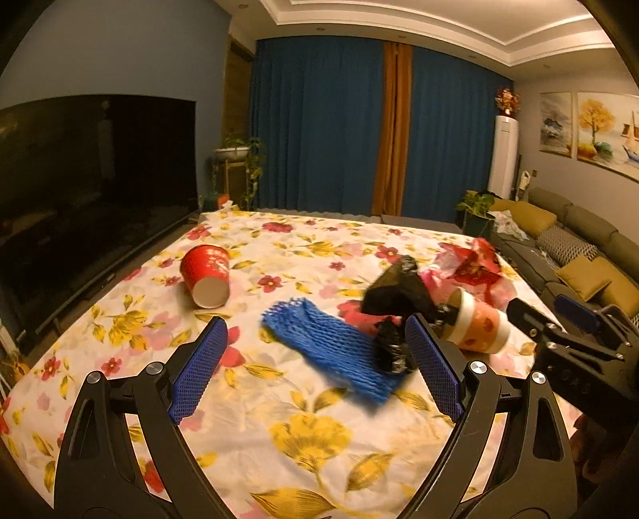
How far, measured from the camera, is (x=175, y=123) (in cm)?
115.1

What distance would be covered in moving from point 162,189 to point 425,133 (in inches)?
113.34

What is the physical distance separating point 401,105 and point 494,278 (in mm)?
2976

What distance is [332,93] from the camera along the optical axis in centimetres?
250.0

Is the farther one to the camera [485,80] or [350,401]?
[485,80]

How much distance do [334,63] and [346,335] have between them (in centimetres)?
321.1

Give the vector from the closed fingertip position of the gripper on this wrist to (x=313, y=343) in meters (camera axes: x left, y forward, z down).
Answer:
(0.003, 0.118, 0.060)

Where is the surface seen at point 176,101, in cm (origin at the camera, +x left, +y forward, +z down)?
(85.4, 108.1, -93.0)

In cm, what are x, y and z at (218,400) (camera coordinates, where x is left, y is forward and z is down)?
(8.9, 17.8, 13.1)

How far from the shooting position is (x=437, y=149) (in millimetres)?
2611

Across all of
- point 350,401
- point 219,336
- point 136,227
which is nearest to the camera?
point 219,336

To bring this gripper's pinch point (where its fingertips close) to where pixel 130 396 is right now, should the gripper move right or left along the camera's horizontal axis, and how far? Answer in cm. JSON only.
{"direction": "left", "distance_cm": 6.3}

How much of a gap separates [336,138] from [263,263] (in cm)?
274.9

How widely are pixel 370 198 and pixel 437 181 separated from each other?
939 millimetres

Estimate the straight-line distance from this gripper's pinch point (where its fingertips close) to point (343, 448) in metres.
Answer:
0.121

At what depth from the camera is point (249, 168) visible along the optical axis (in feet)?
6.427

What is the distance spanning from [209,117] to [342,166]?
5.531ft

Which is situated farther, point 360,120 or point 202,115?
point 360,120

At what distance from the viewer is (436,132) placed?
2524 millimetres

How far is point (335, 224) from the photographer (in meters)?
0.613

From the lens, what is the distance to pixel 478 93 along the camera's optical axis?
2.159 metres

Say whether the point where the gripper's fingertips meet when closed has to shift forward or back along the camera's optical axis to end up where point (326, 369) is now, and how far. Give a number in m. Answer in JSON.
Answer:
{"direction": "forward", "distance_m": 0.093}

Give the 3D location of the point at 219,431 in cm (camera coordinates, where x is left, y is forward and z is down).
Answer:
(8.0, 15.0, 14.6)

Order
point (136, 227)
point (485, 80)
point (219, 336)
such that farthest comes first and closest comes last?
point (485, 80), point (136, 227), point (219, 336)

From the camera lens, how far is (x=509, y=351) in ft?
0.736

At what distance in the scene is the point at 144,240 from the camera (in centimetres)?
112.7
